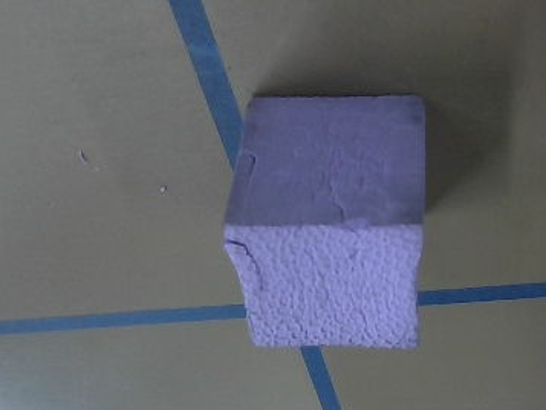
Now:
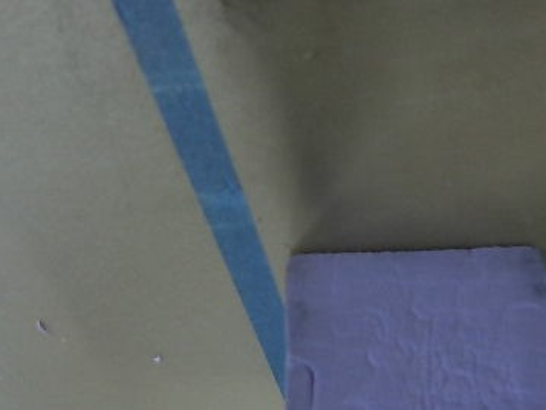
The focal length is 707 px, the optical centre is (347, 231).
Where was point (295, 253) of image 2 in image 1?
[255, 96]
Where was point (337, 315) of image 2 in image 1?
[276, 130]
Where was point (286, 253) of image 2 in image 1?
[248, 95]
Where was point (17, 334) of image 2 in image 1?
[65, 163]
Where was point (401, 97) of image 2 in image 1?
out of view
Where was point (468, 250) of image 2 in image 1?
[373, 97]
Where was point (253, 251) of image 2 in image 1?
[226, 95]
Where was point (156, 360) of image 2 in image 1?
[162, 190]
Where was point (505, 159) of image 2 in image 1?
[389, 23]
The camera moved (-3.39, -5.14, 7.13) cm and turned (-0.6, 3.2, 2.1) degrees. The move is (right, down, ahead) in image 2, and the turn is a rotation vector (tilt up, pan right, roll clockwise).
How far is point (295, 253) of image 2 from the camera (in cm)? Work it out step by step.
In image 1: (255, 96)
Lens distortion: small
Without the rotation = (255, 96) rotated by (0.6, -3.2, -2.1) degrees = (209, 91)
Shift in y = 91 − 253 = -162 px
Pixels from centre = 91 − 231 = -140 px
Depth = (focal length × move down − pixels from centre × move ahead) / shift = (707 × (-5.14) − (-140) × 7.13) / (-162) = (-3633.98 − (-998.2)) / (-162) = -2635.78 / (-162) = 16.3 cm
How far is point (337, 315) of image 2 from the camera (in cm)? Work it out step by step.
In image 1: (276, 130)
Lens distortion: small
Without the rotation = (276, 130) rotated by (0.6, -3.2, -2.1) degrees = (232, 125)
Shift in y = 125 − 315 = -190 px
Pixels from centre = 125 − 231 = -106 px
Depth = (focal length × move down − pixels from centre × move ahead) / shift = (707 × (-5.14) − (-106) × 7.13) / (-190) = (-3633.98 − (-755.78)) / (-190) = -2878.2 / (-190) = 15.1 cm
